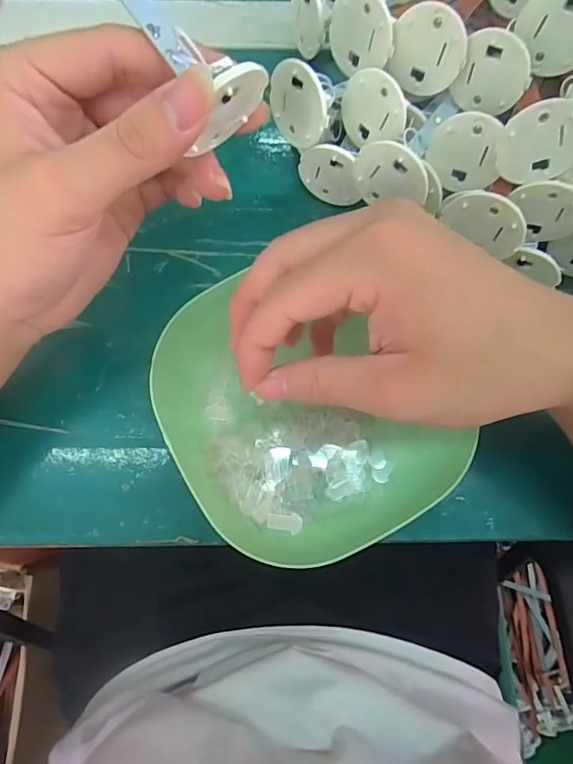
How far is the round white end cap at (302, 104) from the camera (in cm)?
23.7
